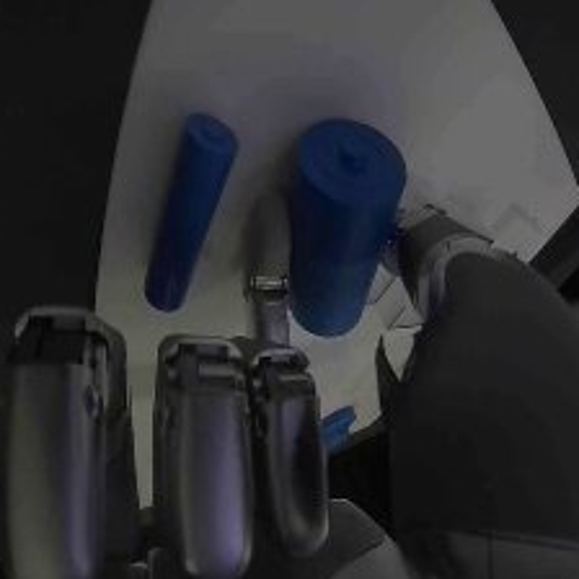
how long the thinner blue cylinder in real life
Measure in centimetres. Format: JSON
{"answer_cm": 4.8}
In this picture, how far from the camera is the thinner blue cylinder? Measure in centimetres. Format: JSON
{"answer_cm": 8.3}
